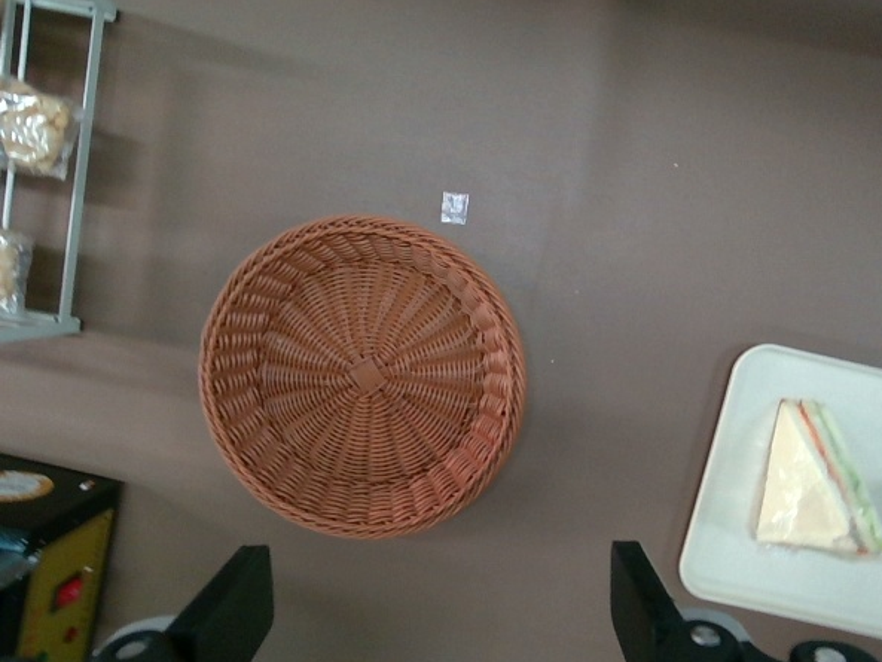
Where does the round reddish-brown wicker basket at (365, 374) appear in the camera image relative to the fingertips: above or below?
Above
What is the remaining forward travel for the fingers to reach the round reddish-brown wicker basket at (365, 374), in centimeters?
39.4 centimeters
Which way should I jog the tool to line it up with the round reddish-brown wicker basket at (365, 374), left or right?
Left
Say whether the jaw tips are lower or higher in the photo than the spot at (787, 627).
Higher
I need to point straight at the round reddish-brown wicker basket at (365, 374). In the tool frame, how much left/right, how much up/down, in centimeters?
9.7 centimeters left, 4.6 centimeters down
